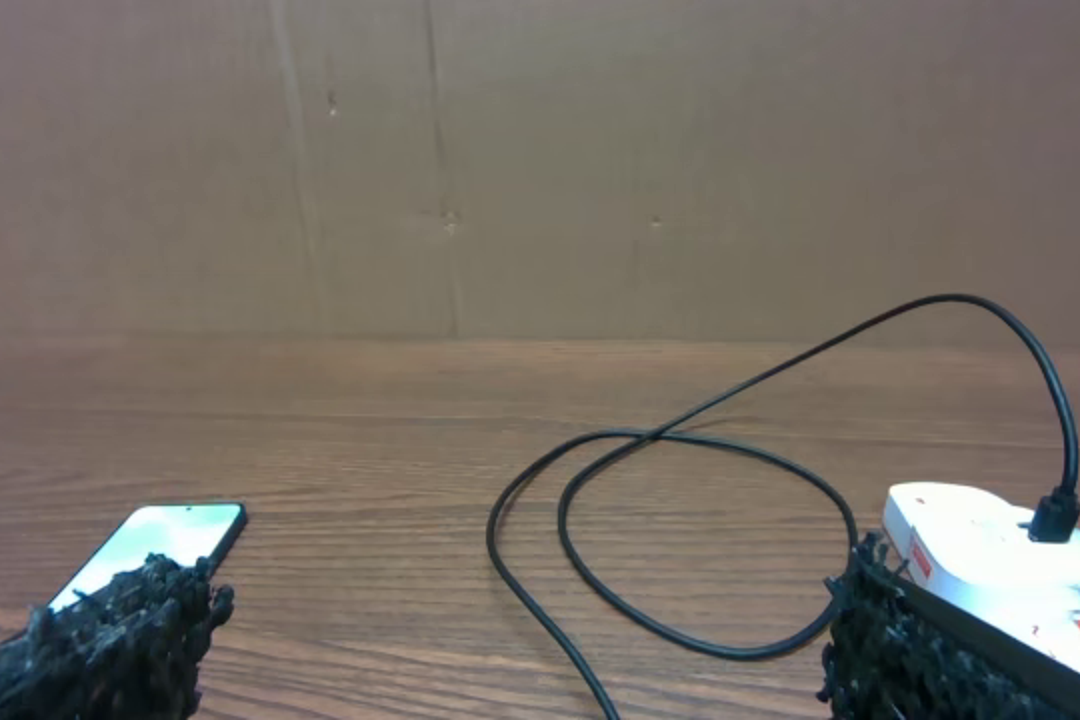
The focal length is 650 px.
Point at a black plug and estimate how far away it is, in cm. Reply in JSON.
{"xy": [1057, 517], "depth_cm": 26.7}
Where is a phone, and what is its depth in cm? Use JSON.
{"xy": [185, 533], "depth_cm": 39.4}
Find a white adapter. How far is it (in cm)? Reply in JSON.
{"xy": [1029, 587], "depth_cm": 26.5}
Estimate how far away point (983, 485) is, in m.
0.400
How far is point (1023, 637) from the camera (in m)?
0.270
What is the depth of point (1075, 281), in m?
0.549
